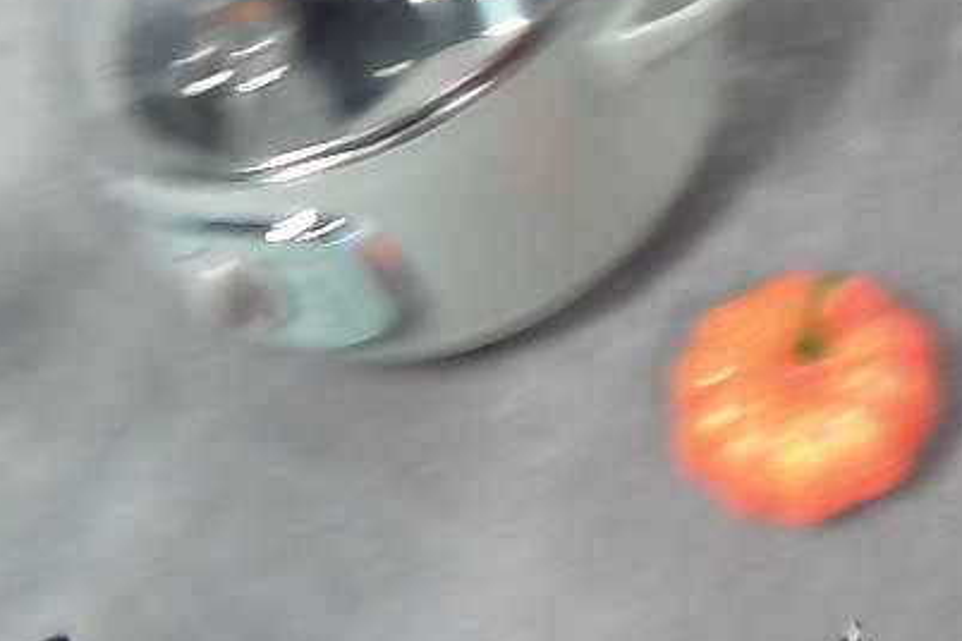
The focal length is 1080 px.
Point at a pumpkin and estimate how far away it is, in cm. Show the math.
Location: (805, 395)
Edges: (805, 273), (805, 524)
Span in pixels = 524 - 273 = 251 px
True span ≈ 8.3 cm
Depth = focal length * true span / span in pixels = 1080 * 8.3 / 251 = 35.7 cm
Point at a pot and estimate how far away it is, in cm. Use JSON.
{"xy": [465, 202], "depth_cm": 35.7}
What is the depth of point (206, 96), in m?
0.478
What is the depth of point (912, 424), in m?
0.339
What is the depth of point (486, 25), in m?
0.508
